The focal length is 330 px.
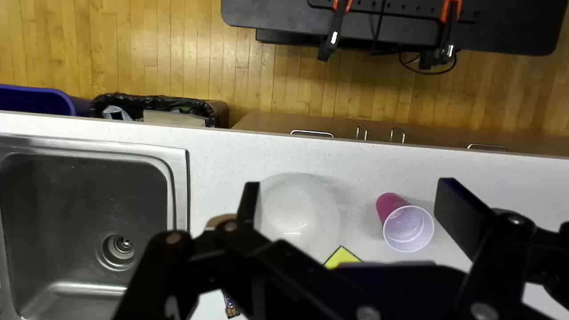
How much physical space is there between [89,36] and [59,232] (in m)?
1.118

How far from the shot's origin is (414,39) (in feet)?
2.051

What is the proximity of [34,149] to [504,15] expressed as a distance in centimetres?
93.9

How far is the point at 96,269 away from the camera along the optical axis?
2.699 feet

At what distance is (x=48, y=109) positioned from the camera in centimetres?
101.0

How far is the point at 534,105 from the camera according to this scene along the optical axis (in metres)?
1.576

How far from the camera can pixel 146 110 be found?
102.5 centimetres

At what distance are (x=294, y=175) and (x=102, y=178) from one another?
17.26 inches

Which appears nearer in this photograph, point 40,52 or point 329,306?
point 329,306

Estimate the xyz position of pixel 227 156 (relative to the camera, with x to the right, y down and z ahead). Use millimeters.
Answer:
(-123, -8, 680)

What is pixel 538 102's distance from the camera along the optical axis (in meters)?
1.573

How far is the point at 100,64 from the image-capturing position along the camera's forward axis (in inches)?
61.05

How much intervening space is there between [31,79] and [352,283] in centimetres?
195.3

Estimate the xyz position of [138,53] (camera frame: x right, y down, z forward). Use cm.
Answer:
(-70.0, -50.8, 154.8)

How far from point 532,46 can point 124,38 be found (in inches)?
61.89

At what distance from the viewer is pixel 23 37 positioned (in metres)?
1.515

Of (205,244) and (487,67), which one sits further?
(487,67)

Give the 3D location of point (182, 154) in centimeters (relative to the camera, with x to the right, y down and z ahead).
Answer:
(-21.5, -1.2, 67.2)

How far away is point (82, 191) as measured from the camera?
0.757 metres

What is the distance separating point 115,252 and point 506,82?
1757 mm

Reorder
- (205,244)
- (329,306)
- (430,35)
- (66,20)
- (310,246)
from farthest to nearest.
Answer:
(66,20)
(310,246)
(430,35)
(205,244)
(329,306)

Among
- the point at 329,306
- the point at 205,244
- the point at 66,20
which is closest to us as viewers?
the point at 329,306
